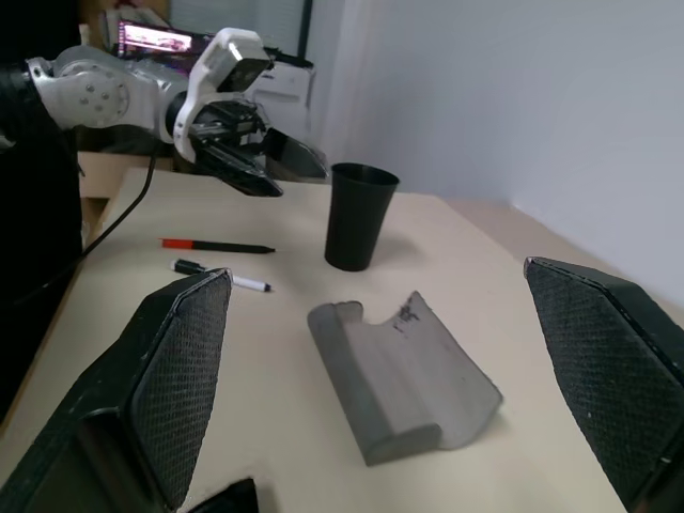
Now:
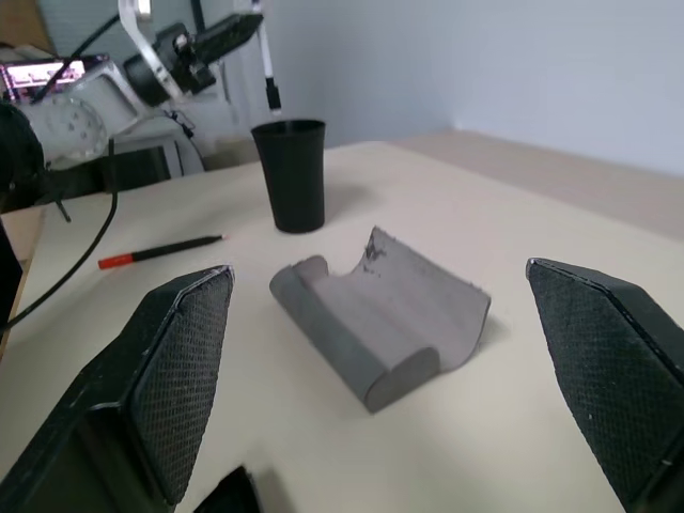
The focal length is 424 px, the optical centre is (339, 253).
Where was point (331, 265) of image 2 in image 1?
[366, 313]
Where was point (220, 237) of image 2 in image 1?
[273, 251]
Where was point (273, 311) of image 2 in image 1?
[303, 339]
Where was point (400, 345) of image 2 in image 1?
[409, 411]
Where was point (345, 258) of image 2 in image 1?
[381, 311]
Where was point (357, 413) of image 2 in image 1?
[356, 462]
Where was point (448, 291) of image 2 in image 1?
[466, 376]
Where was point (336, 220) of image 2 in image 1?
[379, 267]
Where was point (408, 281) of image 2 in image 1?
[432, 353]
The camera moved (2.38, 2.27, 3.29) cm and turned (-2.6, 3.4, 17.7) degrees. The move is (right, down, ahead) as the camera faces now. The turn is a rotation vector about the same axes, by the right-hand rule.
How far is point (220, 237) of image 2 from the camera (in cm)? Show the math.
Match in image 1: (273, 251)
Lens distortion: small
Without the rotation = (273, 251) rotated by (2.6, -3.4, -17.7) degrees = (247, 256)
Parallax in x = 247 - 220 = 27 px
Pixels from centre = 247 - 339 = -92 px
Depth = (focal length * move right - pixels from centre * move ahead) / parallax = (424 * 2.38 - (-92) * 3.29) / 27 = (1009.12 - (-302.68)) / 27 = 1311.8 / 27 = 48.6 cm
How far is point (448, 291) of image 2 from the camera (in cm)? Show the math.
Match in image 1: (466, 376)
Lens distortion: small
Without the rotation = (466, 376) rotated by (2.6, -3.4, -17.7) degrees = (466, 315)
Parallax in y = 315 - 291 = 24 px
Pixels from centre = 315 - 253 = 62 px
Depth = (focal length * move down - pixels from centre * move ahead) / parallax = (424 * 2.27 - 62 * 3.29) / 24 = (962.48 - 203.98) / 24 = 758.5 / 24 = 31.6 cm
